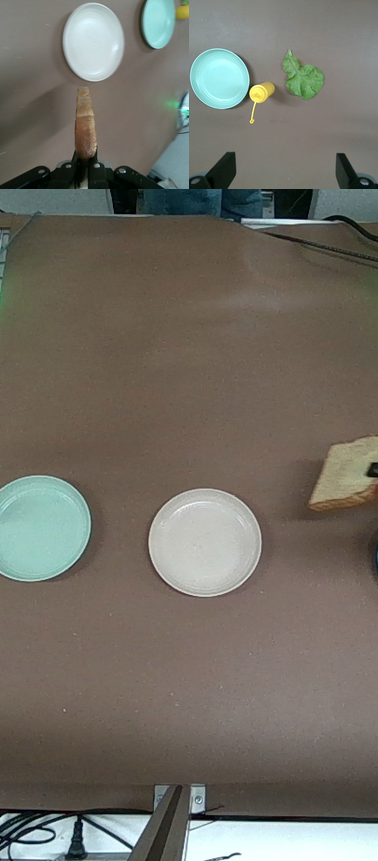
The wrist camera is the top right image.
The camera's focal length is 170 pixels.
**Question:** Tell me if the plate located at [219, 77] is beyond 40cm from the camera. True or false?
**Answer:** True

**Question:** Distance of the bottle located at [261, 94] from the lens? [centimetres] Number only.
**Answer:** 43.8

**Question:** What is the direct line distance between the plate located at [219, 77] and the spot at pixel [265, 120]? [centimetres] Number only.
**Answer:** 21.2

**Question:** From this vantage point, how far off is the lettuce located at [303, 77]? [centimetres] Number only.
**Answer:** 55.6

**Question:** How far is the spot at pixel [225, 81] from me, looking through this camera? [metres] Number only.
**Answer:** 0.598

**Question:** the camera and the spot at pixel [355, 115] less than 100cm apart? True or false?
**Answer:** True

